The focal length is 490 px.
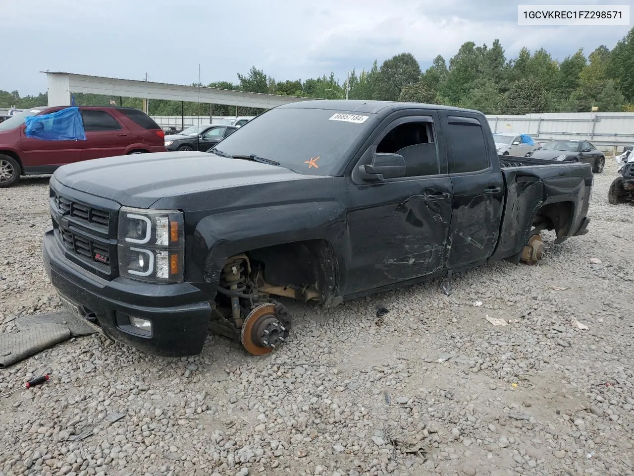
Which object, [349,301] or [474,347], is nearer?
[474,347]

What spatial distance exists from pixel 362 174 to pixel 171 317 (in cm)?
175

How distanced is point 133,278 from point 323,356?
60.8 inches

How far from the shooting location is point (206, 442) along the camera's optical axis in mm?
2771

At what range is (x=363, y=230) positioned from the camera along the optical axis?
383cm

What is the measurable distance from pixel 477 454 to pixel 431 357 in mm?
1117

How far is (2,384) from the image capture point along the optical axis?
3.17m

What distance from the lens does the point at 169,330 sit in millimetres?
2959

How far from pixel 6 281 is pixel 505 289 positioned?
5119 mm

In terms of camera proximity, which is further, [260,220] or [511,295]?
[511,295]

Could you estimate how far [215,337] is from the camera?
3869 millimetres

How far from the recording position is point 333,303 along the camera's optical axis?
12.7 feet

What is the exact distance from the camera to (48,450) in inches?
104

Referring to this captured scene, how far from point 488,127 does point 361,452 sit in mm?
3605

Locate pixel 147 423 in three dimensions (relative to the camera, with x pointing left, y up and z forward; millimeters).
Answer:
(986, -1081, 2879)

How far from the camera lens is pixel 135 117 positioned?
12047 millimetres

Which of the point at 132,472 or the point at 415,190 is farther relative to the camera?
the point at 415,190

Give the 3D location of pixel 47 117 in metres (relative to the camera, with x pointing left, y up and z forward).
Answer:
(6.03, 2.68, 11.04)

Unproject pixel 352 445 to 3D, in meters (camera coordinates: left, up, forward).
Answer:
(-0.20, -1.18, 2.81)

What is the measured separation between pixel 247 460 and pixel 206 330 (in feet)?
2.73

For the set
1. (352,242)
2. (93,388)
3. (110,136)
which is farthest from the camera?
(110,136)

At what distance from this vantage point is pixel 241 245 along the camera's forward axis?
10.1ft

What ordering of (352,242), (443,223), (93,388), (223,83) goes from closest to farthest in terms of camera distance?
1. (93,388)
2. (352,242)
3. (443,223)
4. (223,83)
